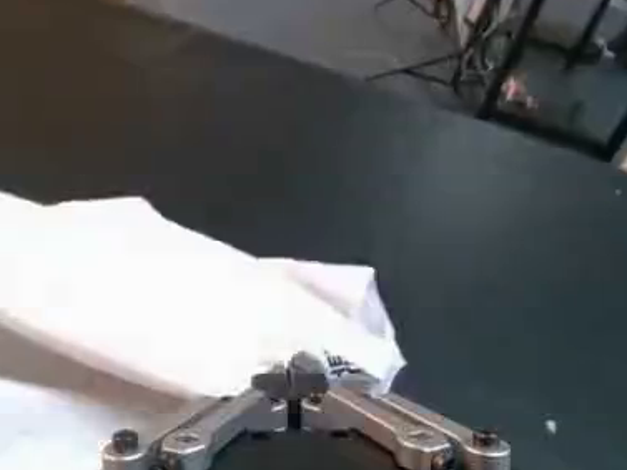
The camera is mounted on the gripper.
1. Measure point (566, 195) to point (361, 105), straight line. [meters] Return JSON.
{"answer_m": 0.191}
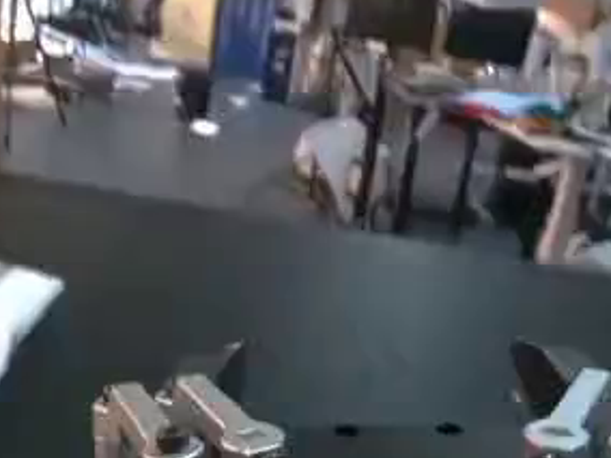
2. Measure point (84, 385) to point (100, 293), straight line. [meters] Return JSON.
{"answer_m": 0.137}
